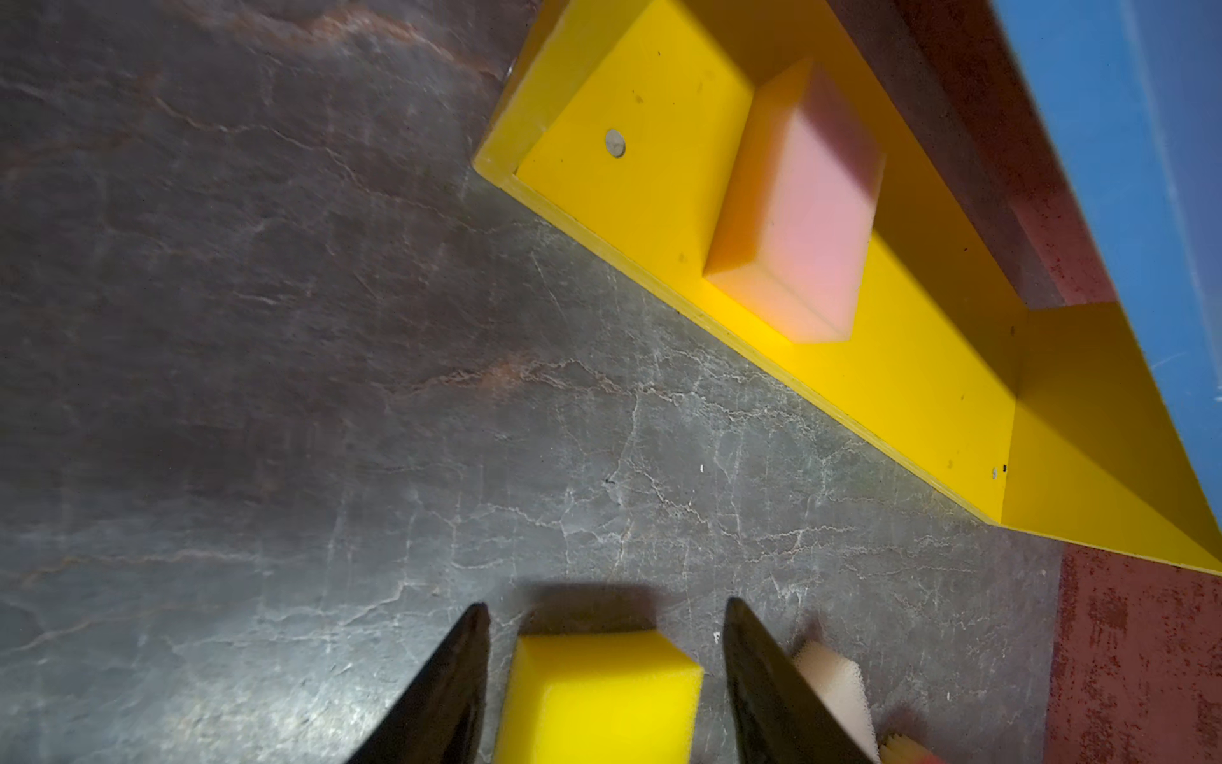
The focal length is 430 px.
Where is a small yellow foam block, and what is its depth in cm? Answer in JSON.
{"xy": [604, 693], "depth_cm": 14.6}
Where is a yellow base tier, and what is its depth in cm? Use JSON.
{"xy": [961, 380], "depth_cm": 34.0}
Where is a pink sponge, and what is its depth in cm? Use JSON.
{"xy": [791, 240], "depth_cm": 18.1}
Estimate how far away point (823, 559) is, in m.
0.263
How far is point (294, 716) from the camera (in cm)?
12.6
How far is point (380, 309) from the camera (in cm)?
13.8
